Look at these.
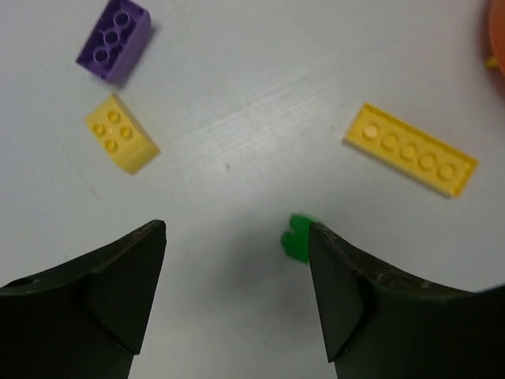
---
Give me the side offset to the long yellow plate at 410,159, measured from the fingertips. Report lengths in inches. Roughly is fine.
Right 5 inches
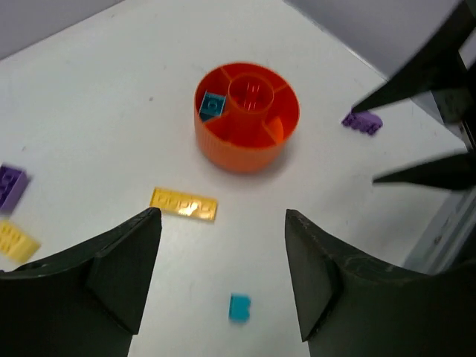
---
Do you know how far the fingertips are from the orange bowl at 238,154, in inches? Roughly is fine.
Approximately 10 inches
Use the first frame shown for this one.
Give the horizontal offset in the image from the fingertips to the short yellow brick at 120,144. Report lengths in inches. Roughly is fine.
Left 4 inches
